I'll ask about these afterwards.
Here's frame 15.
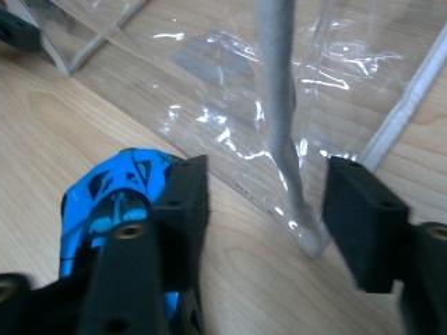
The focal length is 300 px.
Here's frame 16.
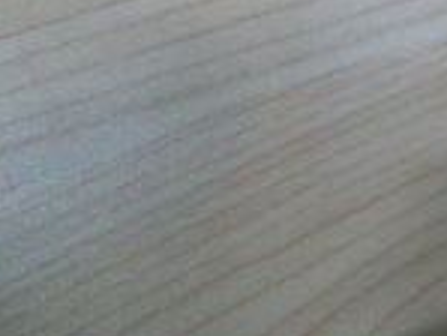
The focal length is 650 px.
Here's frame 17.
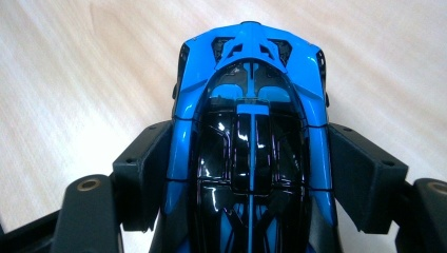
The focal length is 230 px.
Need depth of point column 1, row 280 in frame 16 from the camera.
Approx. 0.100 m.
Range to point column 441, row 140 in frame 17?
Approx. 0.140 m.
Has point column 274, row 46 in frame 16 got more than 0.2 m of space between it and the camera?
No.
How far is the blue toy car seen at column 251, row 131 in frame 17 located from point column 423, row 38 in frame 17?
Approx. 0.178 m.
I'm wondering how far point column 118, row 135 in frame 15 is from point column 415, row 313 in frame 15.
Approx. 0.200 m.
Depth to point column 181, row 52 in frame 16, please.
Approx. 0.116 m.
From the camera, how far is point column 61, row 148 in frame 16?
Approx. 0.107 m.
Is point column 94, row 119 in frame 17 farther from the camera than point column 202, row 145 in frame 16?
Yes.
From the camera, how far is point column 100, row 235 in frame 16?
Approx. 0.104 m.
